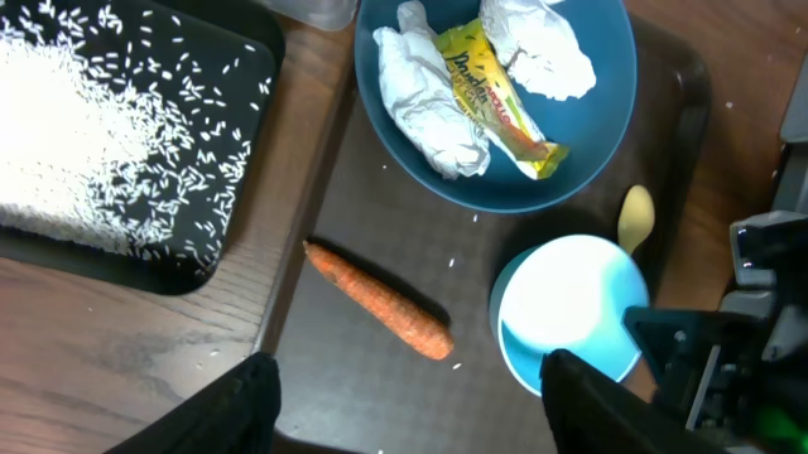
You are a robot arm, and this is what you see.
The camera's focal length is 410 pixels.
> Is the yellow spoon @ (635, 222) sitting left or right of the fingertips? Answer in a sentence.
To center on the yellow spoon @ (635, 222), the arm must translate right.
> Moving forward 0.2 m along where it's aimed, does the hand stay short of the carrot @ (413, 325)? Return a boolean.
False
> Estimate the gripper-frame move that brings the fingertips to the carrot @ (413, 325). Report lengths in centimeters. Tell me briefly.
It's 0.5 cm right, 11.8 cm down and 15.9 cm forward.
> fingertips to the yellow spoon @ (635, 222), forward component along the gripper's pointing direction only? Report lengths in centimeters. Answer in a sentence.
The approach depth from the fingertips to the yellow spoon @ (635, 222) is about 24.1 cm.
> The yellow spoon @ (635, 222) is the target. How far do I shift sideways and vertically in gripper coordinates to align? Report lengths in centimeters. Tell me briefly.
Move the gripper 19.3 cm right and 7.6 cm down.
